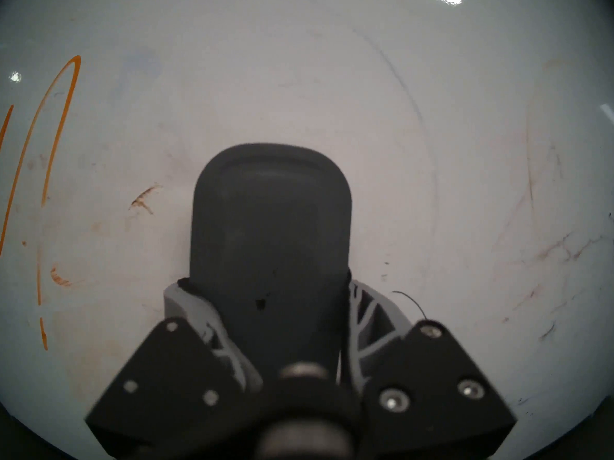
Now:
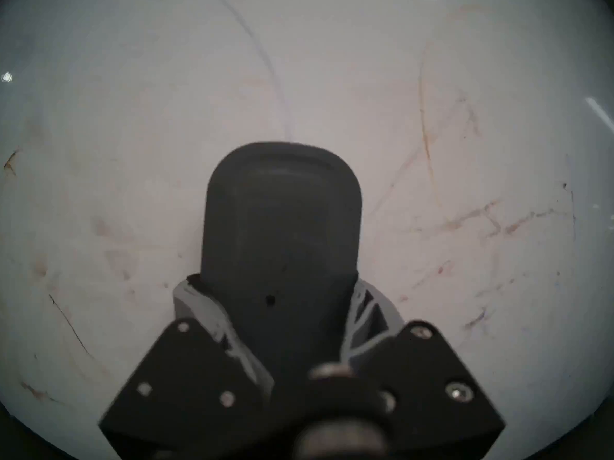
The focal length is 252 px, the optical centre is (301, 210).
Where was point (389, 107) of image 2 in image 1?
[508, 156]
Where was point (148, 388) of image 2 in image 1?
on the gripper
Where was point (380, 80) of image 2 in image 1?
[502, 131]
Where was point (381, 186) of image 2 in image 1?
[501, 225]
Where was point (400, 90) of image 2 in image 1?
[515, 141]
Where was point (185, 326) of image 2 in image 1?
on the gripper
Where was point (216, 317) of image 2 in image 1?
on the gripper
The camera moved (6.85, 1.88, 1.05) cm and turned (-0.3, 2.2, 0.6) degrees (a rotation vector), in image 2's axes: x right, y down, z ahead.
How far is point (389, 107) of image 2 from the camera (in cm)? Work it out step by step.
Match in image 1: (508, 156)
Lens distortion: too large to triangulate
Depth by eye ≈ 12.2 cm
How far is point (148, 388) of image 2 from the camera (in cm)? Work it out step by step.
Match in image 1: it moves with the camera, so can't triangulate
Depth by eye ≈ 5.1 cm
